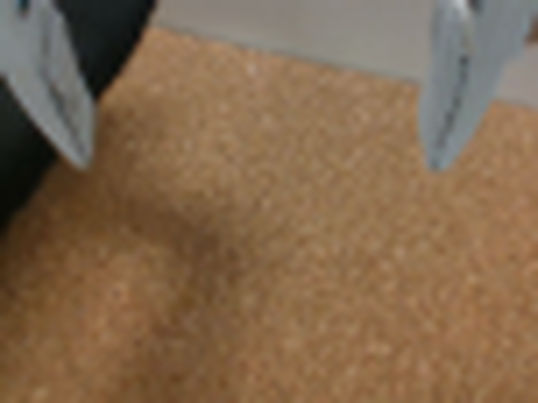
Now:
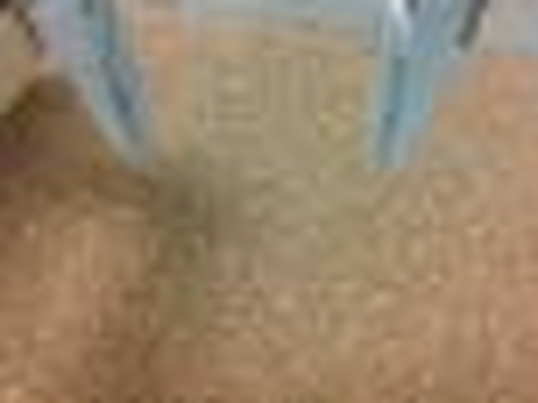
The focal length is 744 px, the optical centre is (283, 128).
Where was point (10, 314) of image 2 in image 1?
[54, 340]
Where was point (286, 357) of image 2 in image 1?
[292, 395]
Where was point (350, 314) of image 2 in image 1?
[353, 357]
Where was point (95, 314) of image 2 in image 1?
[128, 344]
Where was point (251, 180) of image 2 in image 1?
[271, 221]
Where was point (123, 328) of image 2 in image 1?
[152, 359]
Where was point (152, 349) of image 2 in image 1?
[176, 380]
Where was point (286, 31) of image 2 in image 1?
[310, 70]
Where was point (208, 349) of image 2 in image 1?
[225, 384]
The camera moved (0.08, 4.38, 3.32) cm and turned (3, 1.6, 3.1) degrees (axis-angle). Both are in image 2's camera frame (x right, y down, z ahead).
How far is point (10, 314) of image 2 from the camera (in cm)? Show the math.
In image 1: (54, 340)
Lens distortion: small
With the camera's turn undone = (54, 340) rotated by (-3, -1.6, -3.1) degrees = (40, 398)
Parallax in y = 398 - 314 = 84 px
Pixels from centre = 398 - 128 = 270 px
Depth = (focal length * move down - pixels from centre * move ahead) / parallax = (744 * 4.38 - 270 * 3.32) / 84 = (3258.72 - 896.4) / 84 = 2362.32 / 84 = 28.1 cm
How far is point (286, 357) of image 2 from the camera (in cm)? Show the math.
In image 1: (292, 395)
Lens distortion: small
With the camera's turn undone = (292, 395) rotated by (-3, -1.6, -3.1) degrees = (287, 439)
Parallax in y = 439 - 357 = 82 px
Pixels from centre = 439 - 128 = 311 px
Depth = (focal length * move down - pixels from centre * move ahead) / parallax = (744 * 4.38 - 311 * 3.32) / 82 = (3258.72 - 1032.52) / 82 = 2226.2 / 82 = 27.1 cm
